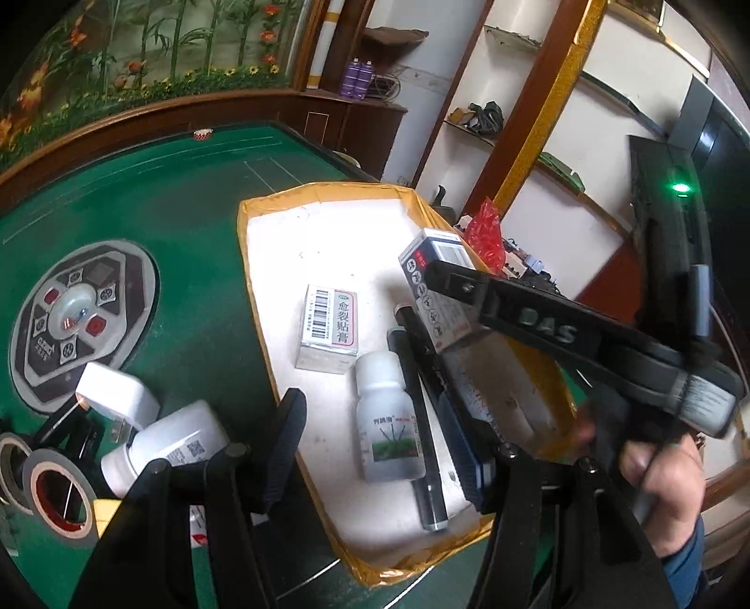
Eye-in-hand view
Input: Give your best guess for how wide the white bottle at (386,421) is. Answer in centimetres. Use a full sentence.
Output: To fit around the white bottle at (386,421), the fingers should spread 3.2 cm.
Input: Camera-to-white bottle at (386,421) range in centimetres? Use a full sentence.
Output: Seen from the camera, the white bottle at (386,421) lies at a depth of 14.7 cm.
